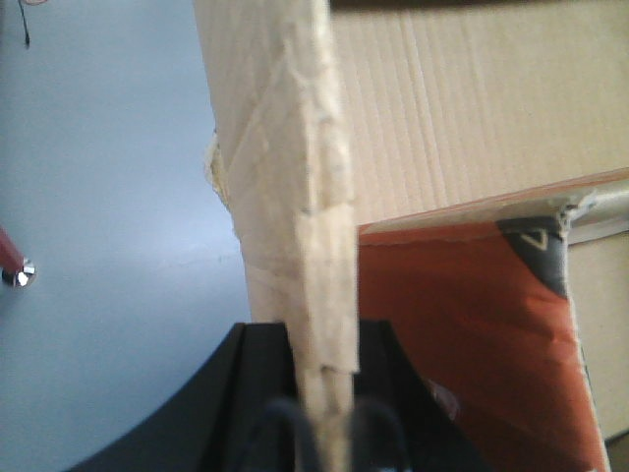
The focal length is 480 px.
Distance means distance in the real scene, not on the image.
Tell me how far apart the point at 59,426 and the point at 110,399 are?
126 mm

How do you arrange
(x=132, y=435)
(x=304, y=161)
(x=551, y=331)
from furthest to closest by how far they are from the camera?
(x=551, y=331)
(x=304, y=161)
(x=132, y=435)

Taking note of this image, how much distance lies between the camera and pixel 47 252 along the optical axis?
1.217m

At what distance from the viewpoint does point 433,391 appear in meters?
0.223

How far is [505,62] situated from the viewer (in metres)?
0.307

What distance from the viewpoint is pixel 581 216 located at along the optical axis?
0.427 ft

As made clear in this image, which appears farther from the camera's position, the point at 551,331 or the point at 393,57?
the point at 393,57

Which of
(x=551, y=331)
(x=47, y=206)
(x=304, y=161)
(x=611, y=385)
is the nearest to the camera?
(x=304, y=161)

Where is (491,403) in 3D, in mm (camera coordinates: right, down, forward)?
(68, 68, 176)

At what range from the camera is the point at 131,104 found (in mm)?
1316

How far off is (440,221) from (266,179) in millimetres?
76

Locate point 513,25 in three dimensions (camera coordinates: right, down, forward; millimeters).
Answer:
(135, -122, 311)

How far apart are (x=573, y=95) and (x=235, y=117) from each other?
0.831ft

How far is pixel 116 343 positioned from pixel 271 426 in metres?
1.255

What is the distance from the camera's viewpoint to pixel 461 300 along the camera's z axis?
172mm

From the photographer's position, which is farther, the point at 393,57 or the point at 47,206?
the point at 47,206

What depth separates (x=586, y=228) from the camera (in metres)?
0.273

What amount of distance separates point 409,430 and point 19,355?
132.3 centimetres

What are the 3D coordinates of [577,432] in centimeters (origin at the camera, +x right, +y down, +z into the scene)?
(8.0, 6.3, 14.2)

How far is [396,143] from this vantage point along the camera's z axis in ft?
0.937

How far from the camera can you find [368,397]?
0.085 meters

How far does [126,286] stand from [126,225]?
0.159m

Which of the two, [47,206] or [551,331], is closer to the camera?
[551,331]
